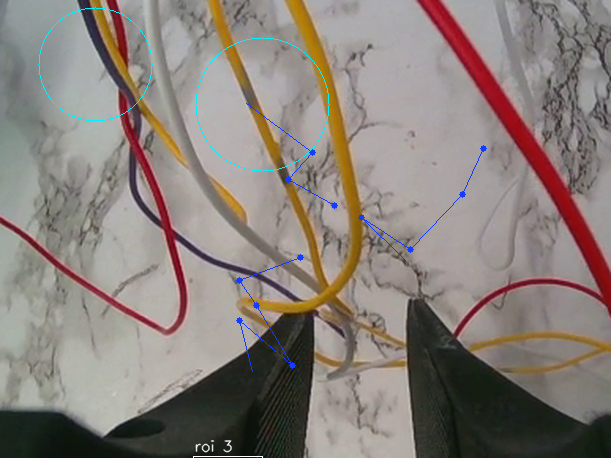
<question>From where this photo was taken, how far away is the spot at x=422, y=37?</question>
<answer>315 mm</answer>
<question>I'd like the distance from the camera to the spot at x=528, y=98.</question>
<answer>277 mm</answer>
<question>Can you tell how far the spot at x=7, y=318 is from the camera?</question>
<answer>289 mm</answer>
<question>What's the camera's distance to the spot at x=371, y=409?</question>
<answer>225 mm</answer>
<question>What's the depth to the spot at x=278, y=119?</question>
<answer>310 mm</answer>
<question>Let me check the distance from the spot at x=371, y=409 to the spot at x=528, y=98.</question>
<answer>157 mm</answer>
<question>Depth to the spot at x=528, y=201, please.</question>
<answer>251 mm</answer>
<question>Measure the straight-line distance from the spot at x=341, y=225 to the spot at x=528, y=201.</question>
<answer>79 mm</answer>
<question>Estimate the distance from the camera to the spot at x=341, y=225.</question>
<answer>268 mm</answer>
